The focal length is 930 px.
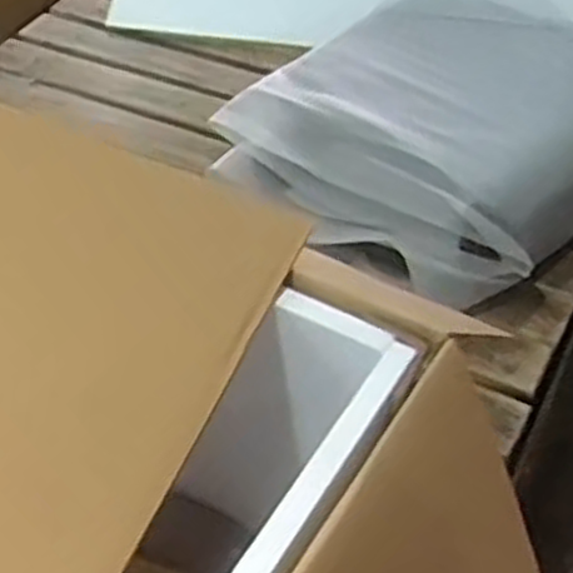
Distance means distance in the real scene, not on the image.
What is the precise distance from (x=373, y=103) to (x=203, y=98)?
0.422 metres

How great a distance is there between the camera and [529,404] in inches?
47.31

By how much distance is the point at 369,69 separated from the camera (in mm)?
1388

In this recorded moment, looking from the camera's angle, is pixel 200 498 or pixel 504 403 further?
pixel 504 403

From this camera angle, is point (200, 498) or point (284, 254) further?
point (200, 498)

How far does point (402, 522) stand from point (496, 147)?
88.0 centimetres

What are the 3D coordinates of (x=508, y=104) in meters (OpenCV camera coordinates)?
(0.327, -0.268, 1.400)

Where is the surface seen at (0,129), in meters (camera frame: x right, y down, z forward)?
(-0.237, -0.130, 0.768)

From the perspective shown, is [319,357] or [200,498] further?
[200,498]

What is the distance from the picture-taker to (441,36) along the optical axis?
1.417m

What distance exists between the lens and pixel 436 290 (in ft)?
4.197

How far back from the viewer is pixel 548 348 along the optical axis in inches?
49.33

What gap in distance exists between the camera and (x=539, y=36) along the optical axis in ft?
4.625

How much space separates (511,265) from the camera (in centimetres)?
120.8

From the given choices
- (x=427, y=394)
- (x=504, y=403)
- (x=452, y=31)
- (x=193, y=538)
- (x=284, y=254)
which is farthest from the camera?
(x=452, y=31)

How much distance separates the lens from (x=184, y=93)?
1681mm

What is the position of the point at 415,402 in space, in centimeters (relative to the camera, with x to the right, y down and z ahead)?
(8.5, 7.6, 61.6)

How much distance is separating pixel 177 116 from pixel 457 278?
634 mm

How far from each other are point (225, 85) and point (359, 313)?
107.3cm

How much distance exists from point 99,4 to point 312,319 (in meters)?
1.499

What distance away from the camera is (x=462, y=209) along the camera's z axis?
119.8cm

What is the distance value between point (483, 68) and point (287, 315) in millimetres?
823

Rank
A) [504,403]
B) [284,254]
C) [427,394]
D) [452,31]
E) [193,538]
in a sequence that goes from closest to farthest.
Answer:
1. [427,394]
2. [284,254]
3. [193,538]
4. [504,403]
5. [452,31]
